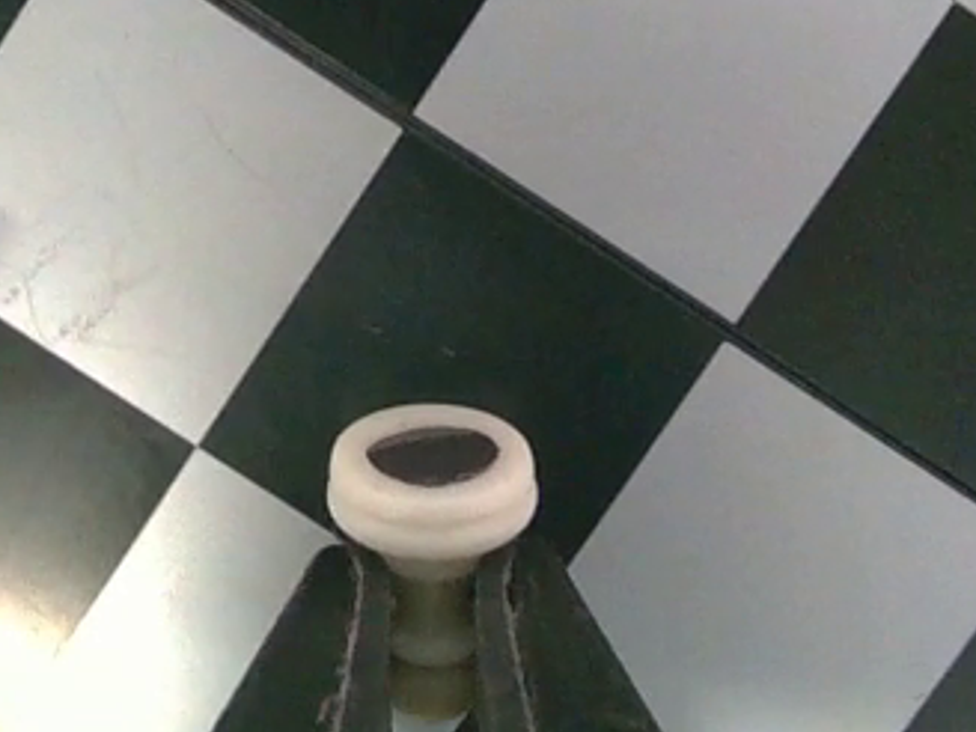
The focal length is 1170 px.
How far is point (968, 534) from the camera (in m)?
0.096
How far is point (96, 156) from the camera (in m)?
0.096
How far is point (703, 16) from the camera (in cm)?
9.4
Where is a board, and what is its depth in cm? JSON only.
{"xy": [846, 135], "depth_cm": 9.4}
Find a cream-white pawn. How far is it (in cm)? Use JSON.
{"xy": [429, 480], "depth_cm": 8.5}
